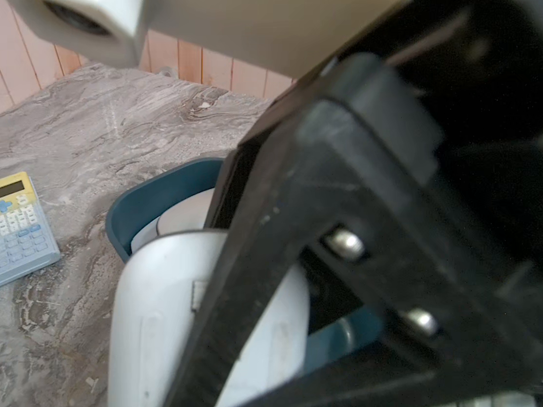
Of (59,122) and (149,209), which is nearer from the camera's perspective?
(149,209)

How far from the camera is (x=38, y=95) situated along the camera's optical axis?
0.552 metres

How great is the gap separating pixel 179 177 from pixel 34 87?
1.533 ft

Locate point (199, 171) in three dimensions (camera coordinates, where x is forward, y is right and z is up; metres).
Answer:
(0.362, -0.081, 0.033)

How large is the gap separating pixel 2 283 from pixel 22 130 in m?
0.306

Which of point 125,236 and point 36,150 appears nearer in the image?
point 125,236

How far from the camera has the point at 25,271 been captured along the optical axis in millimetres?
284

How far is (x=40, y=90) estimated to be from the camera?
22.41 inches

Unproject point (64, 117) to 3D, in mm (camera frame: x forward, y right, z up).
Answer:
(510, -352, 140)

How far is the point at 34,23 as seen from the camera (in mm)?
72

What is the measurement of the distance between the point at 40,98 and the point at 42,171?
22.4cm

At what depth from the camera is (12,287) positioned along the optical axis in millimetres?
275

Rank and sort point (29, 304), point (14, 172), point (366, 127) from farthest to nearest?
point (14, 172), point (29, 304), point (366, 127)

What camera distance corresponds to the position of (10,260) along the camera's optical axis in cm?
27.9

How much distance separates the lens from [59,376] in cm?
22.9

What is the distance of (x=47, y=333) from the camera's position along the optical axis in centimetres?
25.1

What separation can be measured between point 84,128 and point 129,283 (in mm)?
523

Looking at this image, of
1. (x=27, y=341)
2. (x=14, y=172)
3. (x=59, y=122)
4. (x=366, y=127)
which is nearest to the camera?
(x=366, y=127)

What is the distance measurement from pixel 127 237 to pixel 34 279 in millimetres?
106

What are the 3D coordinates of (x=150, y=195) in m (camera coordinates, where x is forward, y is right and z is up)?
(0.326, -0.126, 0.008)

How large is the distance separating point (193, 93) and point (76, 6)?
1.916 feet

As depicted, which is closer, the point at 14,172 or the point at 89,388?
the point at 89,388

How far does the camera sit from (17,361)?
228 mm
